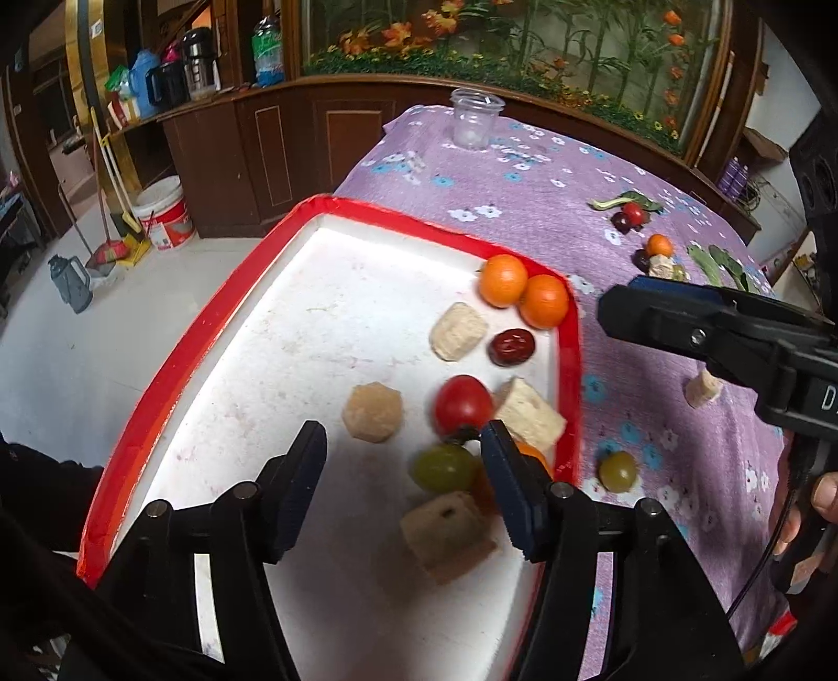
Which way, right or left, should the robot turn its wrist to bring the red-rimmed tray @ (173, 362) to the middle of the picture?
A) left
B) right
A

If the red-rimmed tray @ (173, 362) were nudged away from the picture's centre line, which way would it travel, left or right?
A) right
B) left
B

